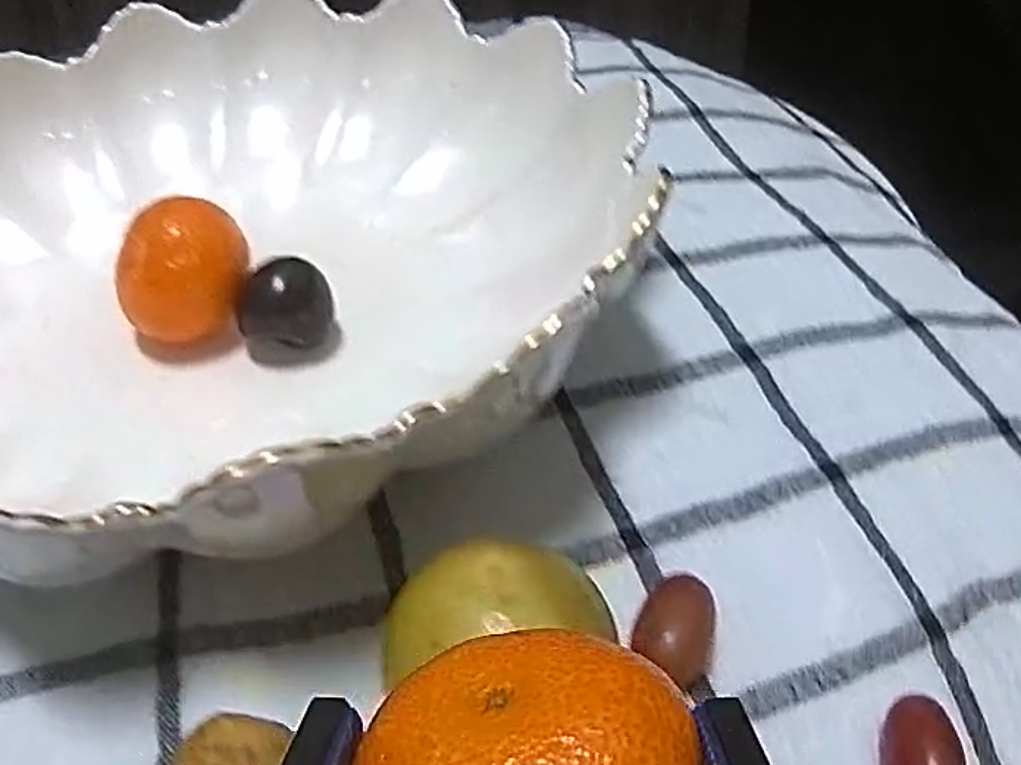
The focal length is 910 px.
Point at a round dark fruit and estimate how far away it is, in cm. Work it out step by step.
Pixel: (287, 309)
Endpoints: (235, 308), (334, 308)
Size in the image = 334 - 235 = 99 px
True size ~ 2.9 cm
Distance from the camera = focal length * true size / size in the image = 910 * 2.9 / 99 = 26.7 cm
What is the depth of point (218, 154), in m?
0.33
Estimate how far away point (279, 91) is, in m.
0.33
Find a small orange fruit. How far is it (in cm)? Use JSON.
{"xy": [182, 269], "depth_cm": 24.2}
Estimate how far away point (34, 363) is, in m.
0.26
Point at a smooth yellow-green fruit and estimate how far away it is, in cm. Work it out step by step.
Pixel: (489, 599)
Endpoints: (381, 624), (591, 581)
Size in the image = sqrt((591 - 381)**2 + (624 - 581)**2) = 214 px
True size ~ 4.1 cm
Distance from the camera = focal length * true size / size in the image = 910 * 4.1 / 214 = 17.4 cm
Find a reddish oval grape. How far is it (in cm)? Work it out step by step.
Pixel: (672, 627)
Endpoints: (645, 597), (713, 653)
Size in the image = sqrt((713 - 645)**2 + (653 - 597)**2) = 88 px
True size ~ 2.0 cm
Distance from the camera = focal length * true size / size in the image = 910 * 2.0 / 88 = 20.7 cm
